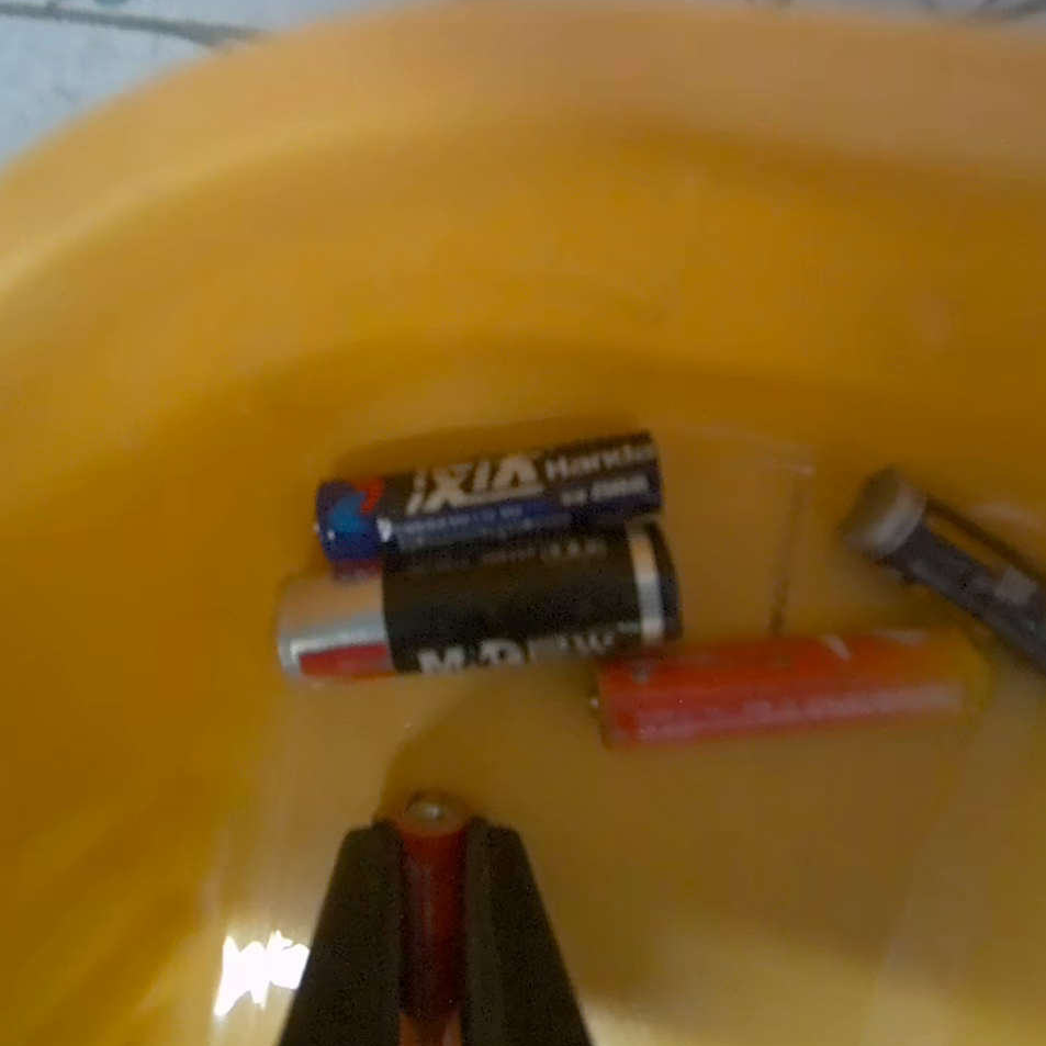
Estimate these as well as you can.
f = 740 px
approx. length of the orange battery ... 0.049 m
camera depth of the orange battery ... 0.087 m
